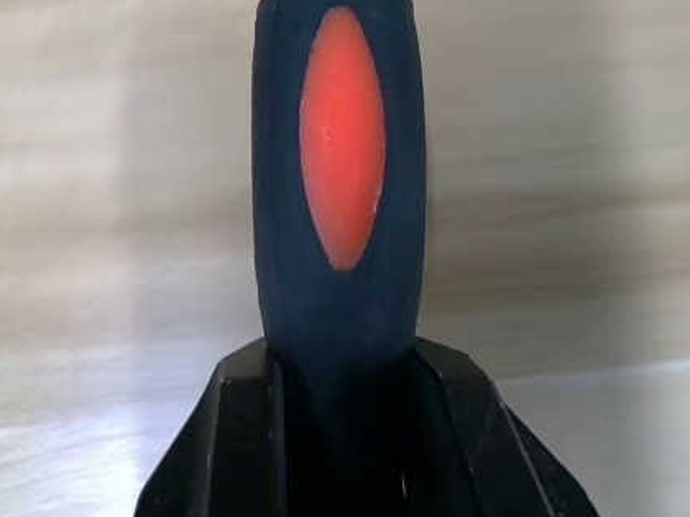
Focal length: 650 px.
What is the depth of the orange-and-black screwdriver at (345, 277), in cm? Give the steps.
Physical size ≈ 2.2 cm
Edges: (259, 279), (421, 276)
Apparent size = √((421 - 259)² + (279 - 276)²) = 162 px
Depth = focal length × physical size / apparent size = 650 × 2.2 / 162 = 8.8 cm
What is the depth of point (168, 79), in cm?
12.6
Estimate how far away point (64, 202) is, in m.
0.125
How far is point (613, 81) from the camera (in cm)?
12.2
